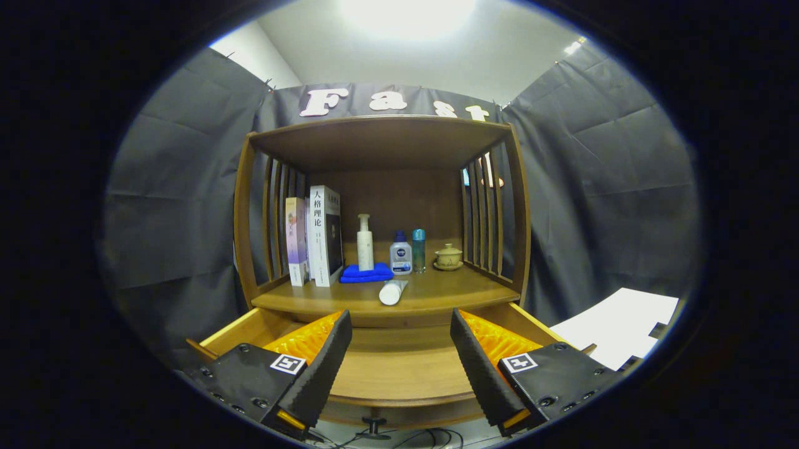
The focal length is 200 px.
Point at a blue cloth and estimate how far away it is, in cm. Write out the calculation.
Pixel: (353, 276)
Edges: (341, 275), (390, 270)
Apparent span = √((390 − 341)² + (275 − 270)²) = 49 px
Physical span ≈ 12.6 cm
Depth = focal length × physical span ÷ apparent span = 200 × 12.6 ÷ 49 = 51.4 cm
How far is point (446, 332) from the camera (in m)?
0.382
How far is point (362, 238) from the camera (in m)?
0.553
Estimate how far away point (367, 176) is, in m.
0.647
